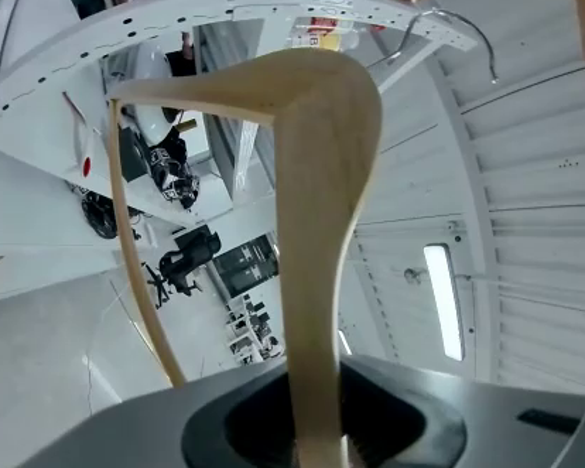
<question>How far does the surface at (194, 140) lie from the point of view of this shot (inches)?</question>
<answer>That's 167.2 in.</answer>
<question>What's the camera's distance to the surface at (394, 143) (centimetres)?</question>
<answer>Depth: 180.1 cm.</answer>
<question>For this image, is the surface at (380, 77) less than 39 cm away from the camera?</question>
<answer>nope</answer>
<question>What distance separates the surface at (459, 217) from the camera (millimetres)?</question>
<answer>About 1441 mm.</answer>
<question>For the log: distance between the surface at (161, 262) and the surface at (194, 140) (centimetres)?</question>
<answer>They're about 294.4 cm apart.</answer>
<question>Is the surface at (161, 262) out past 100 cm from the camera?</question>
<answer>yep</answer>
